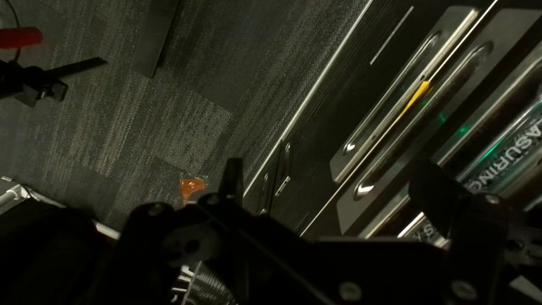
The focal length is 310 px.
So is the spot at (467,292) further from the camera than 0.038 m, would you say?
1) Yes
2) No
1) Yes
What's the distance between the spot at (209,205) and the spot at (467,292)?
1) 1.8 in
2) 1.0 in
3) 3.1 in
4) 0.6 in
3) 3.1 in
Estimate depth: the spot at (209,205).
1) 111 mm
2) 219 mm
1) 111 mm
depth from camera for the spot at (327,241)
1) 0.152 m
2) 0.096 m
2) 0.096 m
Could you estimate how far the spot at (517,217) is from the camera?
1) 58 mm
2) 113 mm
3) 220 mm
2) 113 mm
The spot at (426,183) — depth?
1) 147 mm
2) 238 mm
1) 147 mm
